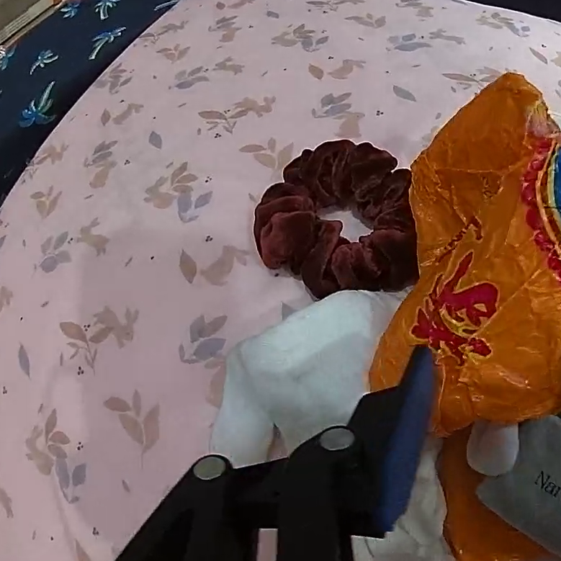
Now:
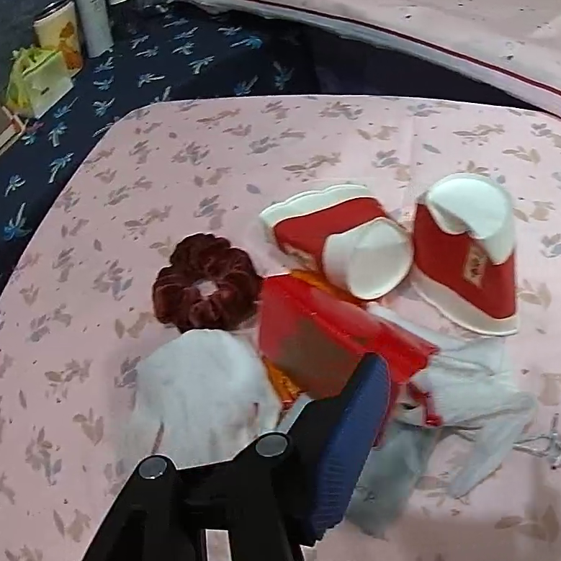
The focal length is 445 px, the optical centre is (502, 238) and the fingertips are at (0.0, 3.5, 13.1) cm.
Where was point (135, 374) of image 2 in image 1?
[216, 346]
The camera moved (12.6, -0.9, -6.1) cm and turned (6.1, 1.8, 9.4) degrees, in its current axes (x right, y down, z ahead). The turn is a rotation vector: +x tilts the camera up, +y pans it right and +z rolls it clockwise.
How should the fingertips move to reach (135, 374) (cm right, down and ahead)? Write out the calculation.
Same point in image 1: (216, 346)
Lens distortion: too large to triangulate
Estimated depth ≈ 20.7 cm
Right of the camera ≈ -24.3 cm
Down from the camera ≈ 9.0 cm
Offset = (right, down, depth) − fingertips = (-24.3, 9.0, 20.7) − (0.0, 3.5, 13.1) = (-24.3, 5.5, 7.6) cm
If I closed now, would that point be between the fingertips? no
